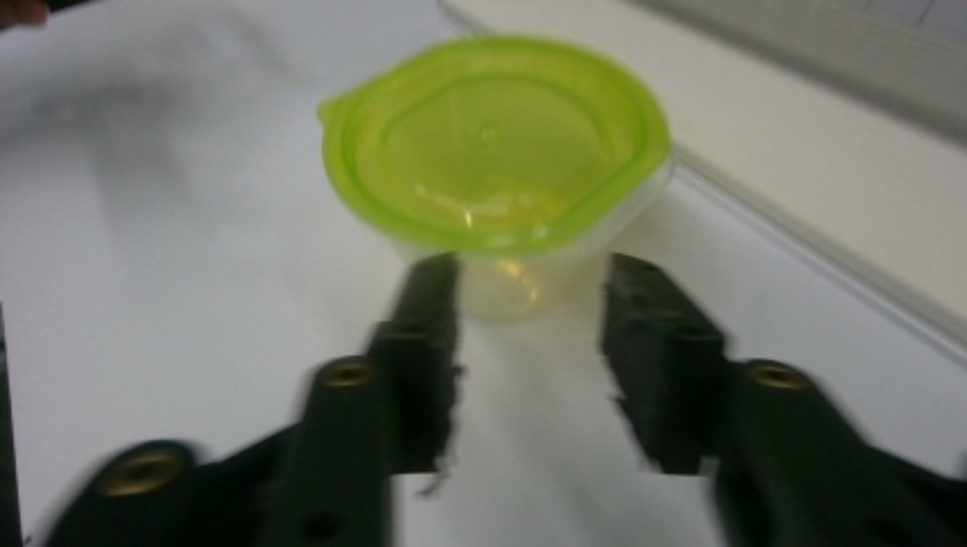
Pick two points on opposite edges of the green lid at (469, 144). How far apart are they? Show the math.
Actual size ≈ 10.6 cm
Opposite edges: (324, 144), (669, 144)
Size in pixels = 669 - 324 = 345 px
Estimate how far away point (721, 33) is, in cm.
26.4
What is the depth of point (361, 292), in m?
0.199
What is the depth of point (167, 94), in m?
0.304
